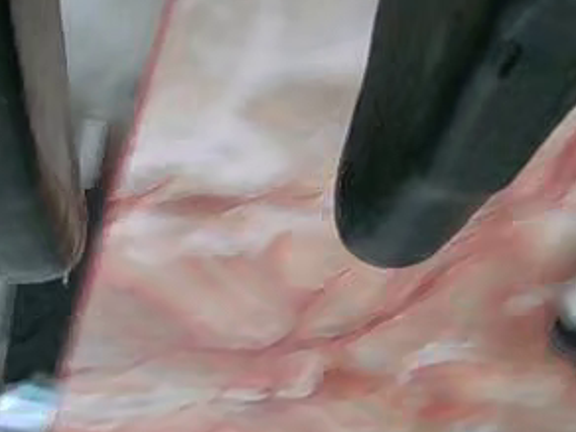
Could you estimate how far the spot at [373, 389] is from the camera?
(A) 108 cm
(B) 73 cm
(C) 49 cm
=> (C) 49 cm
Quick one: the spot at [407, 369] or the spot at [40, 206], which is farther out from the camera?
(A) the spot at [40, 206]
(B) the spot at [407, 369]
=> (B) the spot at [407, 369]
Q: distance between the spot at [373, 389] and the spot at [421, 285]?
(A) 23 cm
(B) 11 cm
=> (B) 11 cm
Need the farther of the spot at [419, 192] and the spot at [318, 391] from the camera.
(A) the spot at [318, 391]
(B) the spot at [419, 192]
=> (A) the spot at [318, 391]
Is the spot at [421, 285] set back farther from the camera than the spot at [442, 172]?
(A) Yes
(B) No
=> (A) Yes
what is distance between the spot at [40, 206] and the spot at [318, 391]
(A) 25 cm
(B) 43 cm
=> (B) 43 cm
